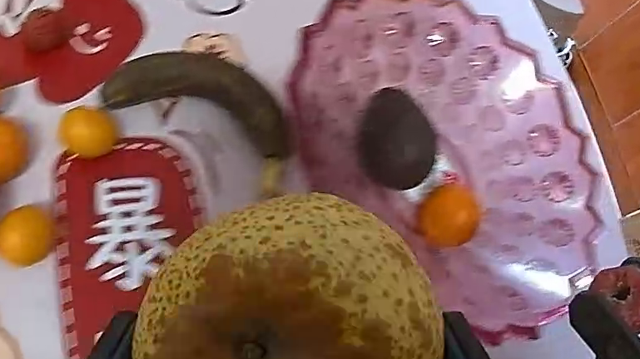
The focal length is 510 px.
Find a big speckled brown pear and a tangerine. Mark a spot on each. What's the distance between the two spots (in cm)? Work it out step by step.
Big speckled brown pear: pixel (285, 355), depth ≈ 8.9 cm
Tangerine: pixel (448, 213), depth ≈ 33.8 cm
Difference across the image ≈ 11.4 cm
Depth difference = 33.8 - 8.9 = 24.9 cm
Total distance = sqrt(difference across the image^2 + depth difference^2) = sqrt(11.4^2 + 24.9^2) = 27.4 cm
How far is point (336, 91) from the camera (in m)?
0.354
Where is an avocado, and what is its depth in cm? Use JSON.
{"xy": [398, 139], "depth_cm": 33.3}
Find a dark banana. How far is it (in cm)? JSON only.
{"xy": [202, 93], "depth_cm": 33.7}
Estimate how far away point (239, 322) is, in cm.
9.3
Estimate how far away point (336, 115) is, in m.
0.353
